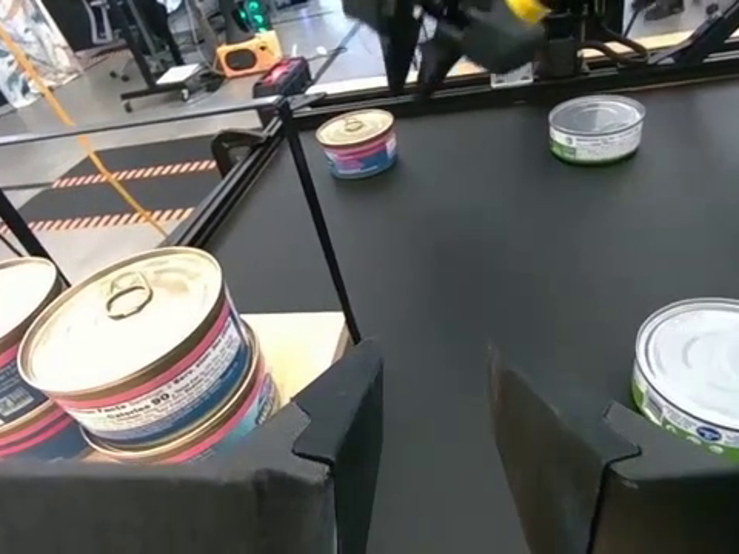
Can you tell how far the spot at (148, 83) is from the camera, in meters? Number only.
3.82
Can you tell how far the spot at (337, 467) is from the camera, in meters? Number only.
0.06
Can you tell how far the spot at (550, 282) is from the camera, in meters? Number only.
0.36
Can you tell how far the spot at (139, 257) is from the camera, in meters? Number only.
0.25
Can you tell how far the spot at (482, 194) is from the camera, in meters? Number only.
0.47
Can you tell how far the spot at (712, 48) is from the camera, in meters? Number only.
0.54
